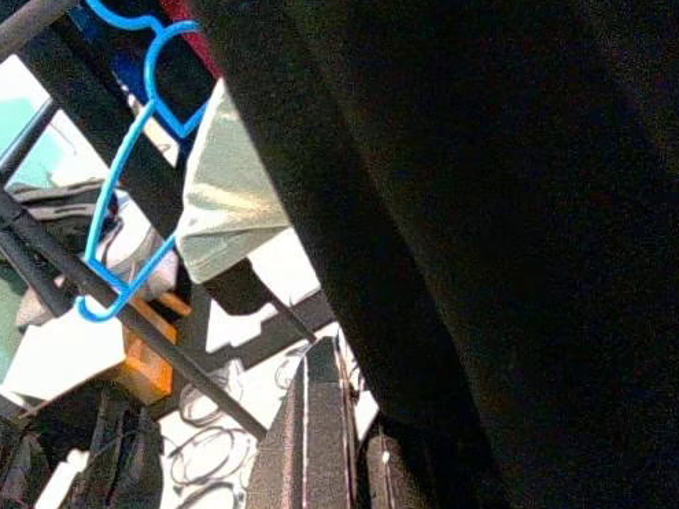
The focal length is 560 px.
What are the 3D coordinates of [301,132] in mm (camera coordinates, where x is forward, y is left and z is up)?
(73, 5, 16)

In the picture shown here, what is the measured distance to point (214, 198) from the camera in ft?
1.20

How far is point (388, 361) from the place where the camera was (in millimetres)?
77

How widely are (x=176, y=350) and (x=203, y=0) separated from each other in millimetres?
554

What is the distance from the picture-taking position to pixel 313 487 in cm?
6.7

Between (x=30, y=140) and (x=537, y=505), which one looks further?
(x=30, y=140)

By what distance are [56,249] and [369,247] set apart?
19.45 inches

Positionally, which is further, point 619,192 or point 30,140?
point 30,140

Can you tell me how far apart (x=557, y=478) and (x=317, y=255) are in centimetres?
4.1

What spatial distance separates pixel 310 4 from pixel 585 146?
3.7cm

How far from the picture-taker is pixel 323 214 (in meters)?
0.07

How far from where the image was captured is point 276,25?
0.230 ft

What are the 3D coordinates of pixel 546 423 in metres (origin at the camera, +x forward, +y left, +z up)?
(0.068, -0.025, -0.020)

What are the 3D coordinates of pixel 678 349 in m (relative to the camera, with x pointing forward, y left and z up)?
(0.068, -0.040, -0.011)

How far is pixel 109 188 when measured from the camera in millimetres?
399

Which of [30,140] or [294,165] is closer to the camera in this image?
[294,165]

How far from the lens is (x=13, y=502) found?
0.95 metres

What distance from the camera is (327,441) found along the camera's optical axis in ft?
0.24

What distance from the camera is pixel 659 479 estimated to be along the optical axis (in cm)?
7.0

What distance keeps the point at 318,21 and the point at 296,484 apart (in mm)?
56

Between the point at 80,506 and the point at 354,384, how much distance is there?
1.13 metres
